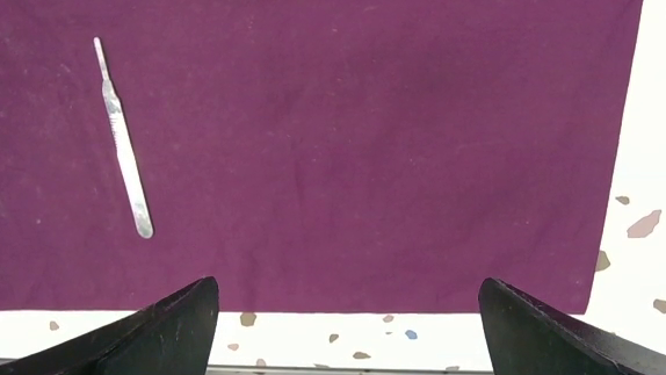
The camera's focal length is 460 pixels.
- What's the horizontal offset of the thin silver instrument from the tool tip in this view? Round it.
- 0.14 m to the left or so.
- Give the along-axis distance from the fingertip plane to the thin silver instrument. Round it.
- Looks like 0.14 m.
